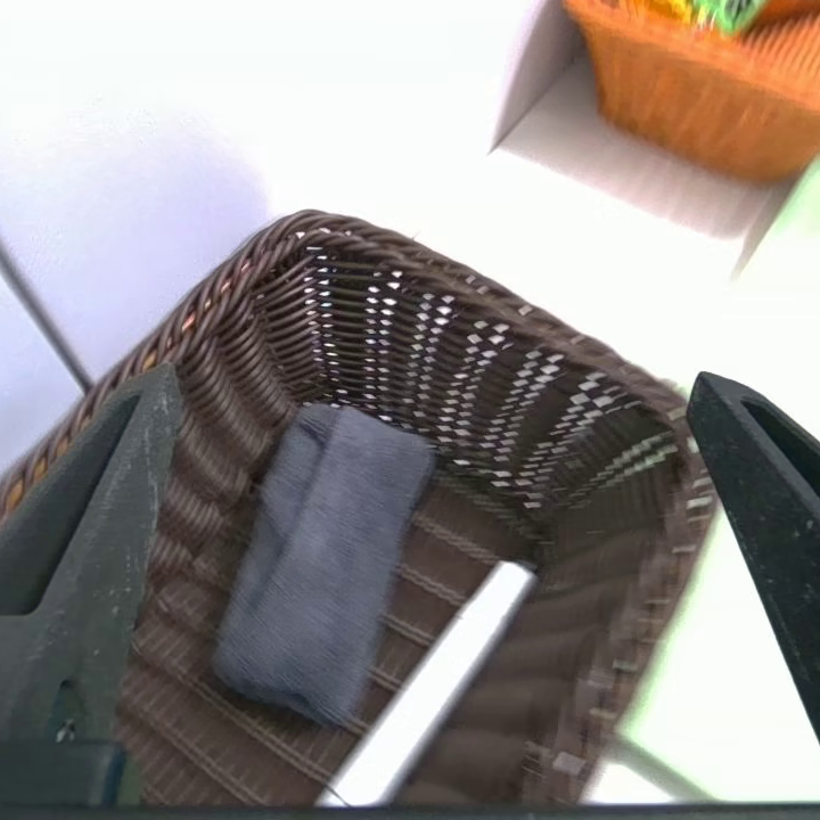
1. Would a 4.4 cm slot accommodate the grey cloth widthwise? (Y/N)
N
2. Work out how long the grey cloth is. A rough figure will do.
approx. 11 cm
